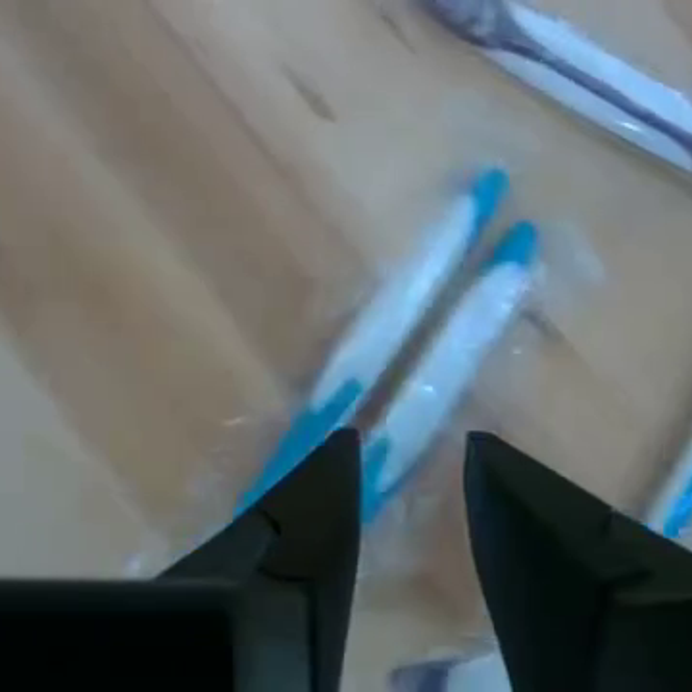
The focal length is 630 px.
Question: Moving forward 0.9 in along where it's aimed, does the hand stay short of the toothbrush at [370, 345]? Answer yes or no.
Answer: yes

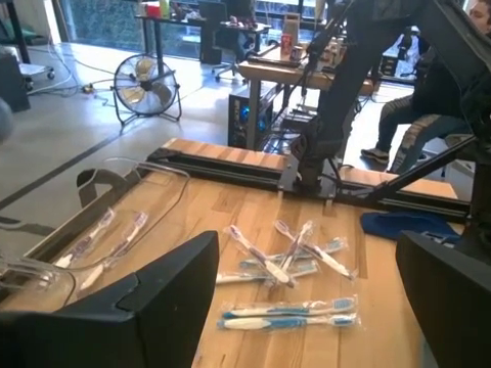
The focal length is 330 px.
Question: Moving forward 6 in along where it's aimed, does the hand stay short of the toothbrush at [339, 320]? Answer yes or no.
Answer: yes

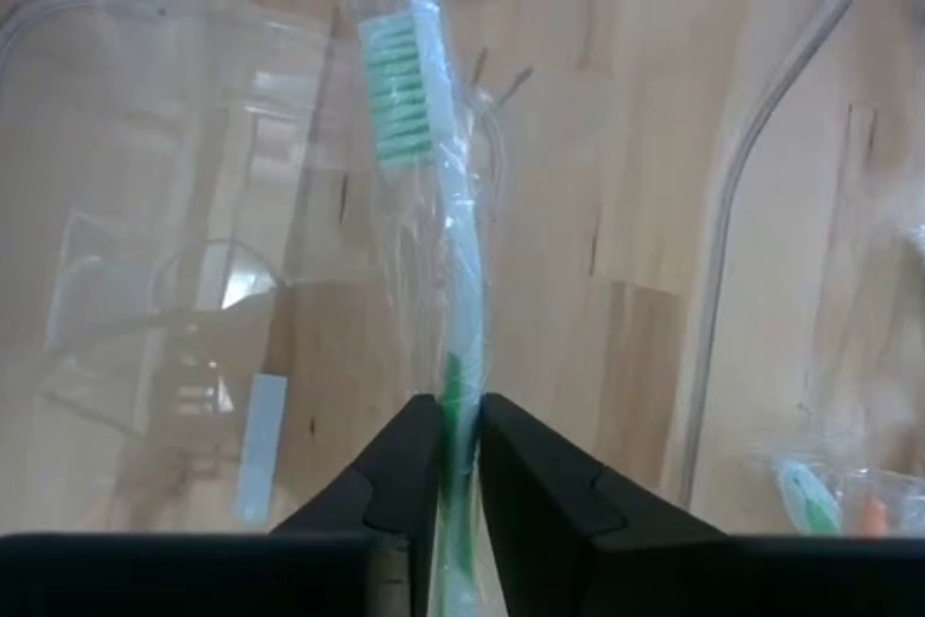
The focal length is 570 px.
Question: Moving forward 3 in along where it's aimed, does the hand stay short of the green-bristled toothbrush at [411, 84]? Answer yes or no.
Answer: no

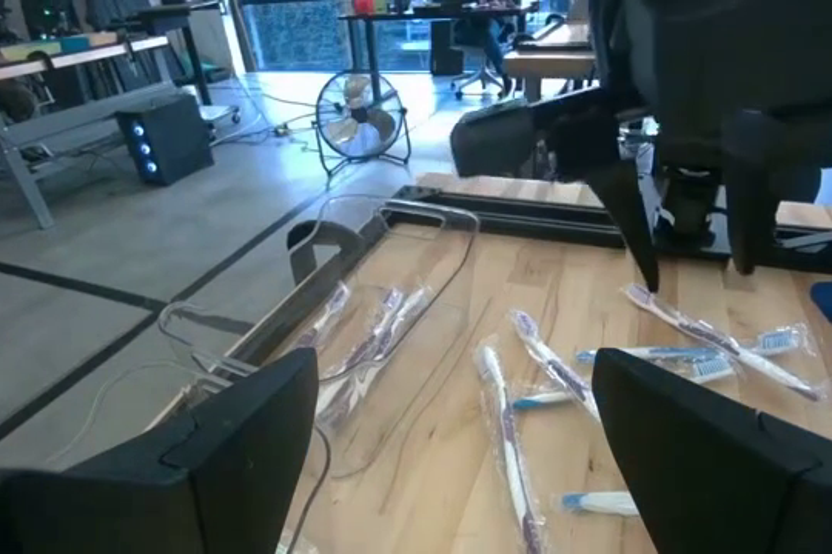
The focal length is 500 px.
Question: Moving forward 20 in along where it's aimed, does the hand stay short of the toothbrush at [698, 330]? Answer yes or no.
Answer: no

